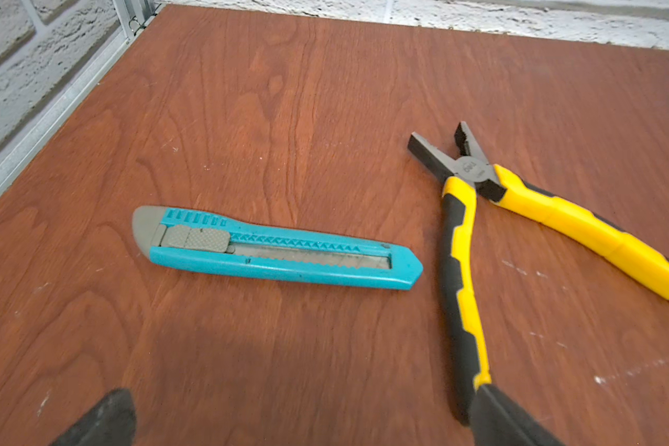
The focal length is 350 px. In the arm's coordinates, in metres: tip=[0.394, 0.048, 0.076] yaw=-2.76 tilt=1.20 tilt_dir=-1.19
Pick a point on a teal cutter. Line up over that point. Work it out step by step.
Teal cutter: pixel (203, 242)
Where the gripper would land: (304, 445)
Offset right in the picture ≈ -0.054 m
Offset up in the picture ≈ 0.083 m
Picture right, in the arm's axes = (cos(yaw), sin(yaw)) = (cos(-2.76), sin(-2.76)) = (-0.928, -0.372)
Picture up, in the arm's axes = (-sin(yaw), cos(yaw)) = (0.372, -0.928)
Move = offset right · picture right + offset up · picture up = -0.054 · (-0.928, -0.372) + 0.083 · (0.372, -0.928) = (0.081, -0.057) m
Goal = tip + move = (0.394, 0.048) + (0.081, -0.057) = (0.475, -0.009) m
Distance to move = √(0.081² + (-0.057)²) = 0.099 m
Lined up before moving (within 0.02 m)? 0.099 ≥ 0.02, so no
